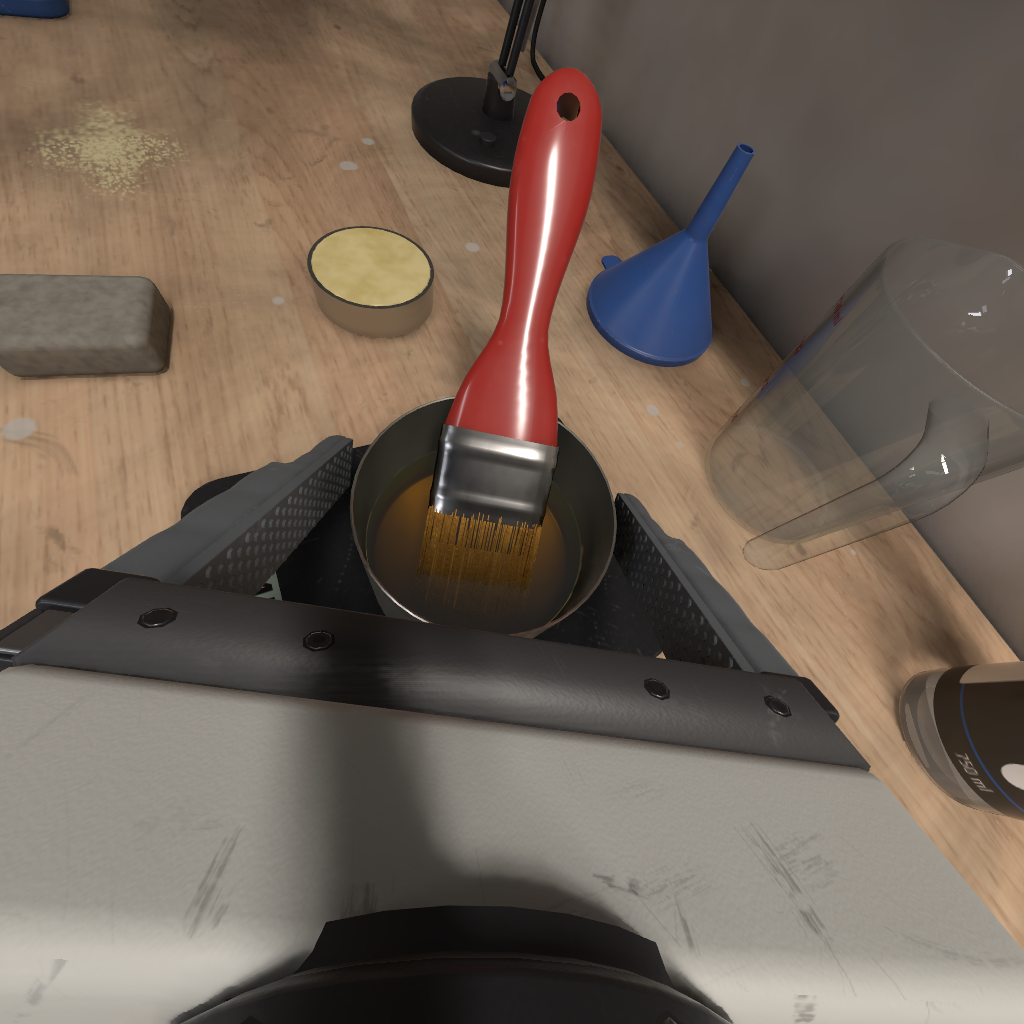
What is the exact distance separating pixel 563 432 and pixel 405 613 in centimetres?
10.3

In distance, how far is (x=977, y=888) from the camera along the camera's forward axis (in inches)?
8.83

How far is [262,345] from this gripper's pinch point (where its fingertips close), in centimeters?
19.5

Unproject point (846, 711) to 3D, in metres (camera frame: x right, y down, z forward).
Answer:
(0.200, 0.119, 0.252)

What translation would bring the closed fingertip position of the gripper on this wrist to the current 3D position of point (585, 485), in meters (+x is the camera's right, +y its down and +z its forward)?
(0.047, -0.001, -0.011)

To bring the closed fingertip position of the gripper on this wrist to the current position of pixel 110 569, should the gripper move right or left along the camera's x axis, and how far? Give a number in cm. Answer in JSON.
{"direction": "left", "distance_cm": 6.9}

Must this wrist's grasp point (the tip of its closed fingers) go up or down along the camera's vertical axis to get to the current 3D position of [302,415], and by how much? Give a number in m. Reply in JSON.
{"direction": "up", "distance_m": 0.049}

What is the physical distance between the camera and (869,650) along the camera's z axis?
0.27 m

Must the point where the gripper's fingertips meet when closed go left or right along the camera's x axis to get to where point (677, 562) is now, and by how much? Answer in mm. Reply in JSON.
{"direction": "right", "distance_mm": 72}

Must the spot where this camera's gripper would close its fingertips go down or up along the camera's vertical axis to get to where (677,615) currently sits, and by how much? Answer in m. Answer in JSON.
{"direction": "down", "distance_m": 0.045}

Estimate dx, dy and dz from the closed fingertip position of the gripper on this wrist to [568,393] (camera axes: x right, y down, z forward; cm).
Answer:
(5.5, -7.7, 10.6)

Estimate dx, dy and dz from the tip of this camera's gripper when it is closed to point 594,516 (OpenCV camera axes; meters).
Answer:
(0.051, 0.013, -0.015)

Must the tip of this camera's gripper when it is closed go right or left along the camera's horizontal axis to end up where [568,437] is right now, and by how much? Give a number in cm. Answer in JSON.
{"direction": "right", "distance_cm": 3.8}

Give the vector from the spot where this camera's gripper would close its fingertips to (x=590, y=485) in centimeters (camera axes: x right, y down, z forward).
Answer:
(4.9, -0.1, -1.5)

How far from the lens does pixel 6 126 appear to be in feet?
1.03

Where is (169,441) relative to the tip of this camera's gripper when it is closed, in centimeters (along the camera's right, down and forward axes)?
(-18.2, -2.9, 3.2)

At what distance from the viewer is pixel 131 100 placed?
0.35 metres

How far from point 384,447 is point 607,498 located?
9.6 centimetres

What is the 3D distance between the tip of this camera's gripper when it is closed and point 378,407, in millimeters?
116
